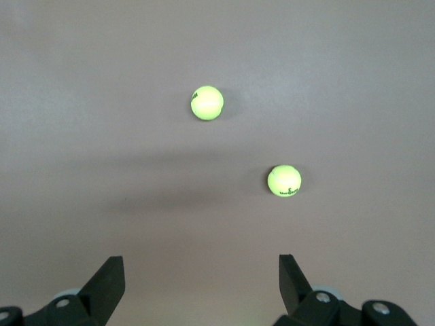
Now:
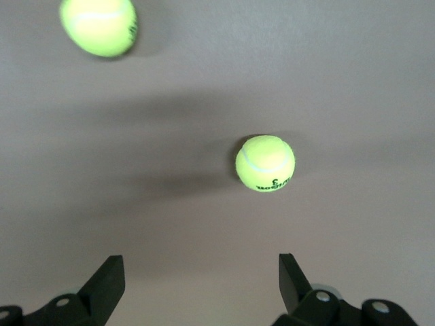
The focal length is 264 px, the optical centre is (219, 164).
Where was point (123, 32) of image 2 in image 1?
[218, 110]
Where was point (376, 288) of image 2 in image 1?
[357, 276]
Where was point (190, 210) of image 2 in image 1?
[237, 208]
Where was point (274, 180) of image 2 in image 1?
[289, 189]
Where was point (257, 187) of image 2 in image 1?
[279, 192]
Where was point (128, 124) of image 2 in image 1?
[208, 154]
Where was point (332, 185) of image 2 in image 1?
[324, 198]
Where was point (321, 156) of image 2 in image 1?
[317, 180]
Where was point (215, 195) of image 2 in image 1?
[253, 199]
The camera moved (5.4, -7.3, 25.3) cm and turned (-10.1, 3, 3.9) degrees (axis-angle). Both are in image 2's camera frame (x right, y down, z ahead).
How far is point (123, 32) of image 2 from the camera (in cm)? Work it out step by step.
Match in image 1: (218, 110)
Lens distortion: small
With the camera's turn undone = (218, 110) rotated by (10.1, -3, -3.9) degrees = (198, 60)
Parallax in x = 198 - 123 = 75 px
Pixels from centre = 198 - 219 = -21 px
Depth = (focal length * move right - pixels from centre * move ahead) / parallax = (264 * 5.4 - (-21) * 25.3) / 75 = (1425.6 - (-531.3)) / 75 = 1956.9 / 75 = 26.1 cm
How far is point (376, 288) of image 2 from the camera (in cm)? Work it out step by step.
Match in image 1: (357, 276)
Lens distortion: small
With the camera's turn undone = (357, 276) rotated by (10.1, -3, -3.9) degrees = (338, 214)
Parallax in y = 214 - 288 = -74 px
Pixels from centre = 214 - 164 = 50 px
Depth = (focal length * move down - pixels from centre * move ahead) / parallax = (264 * (-7.3) - 50 * 25.3) / (-74) = (-1927.2 - 1265) / (-74) = -3192.2 / (-74) = 43.1 cm
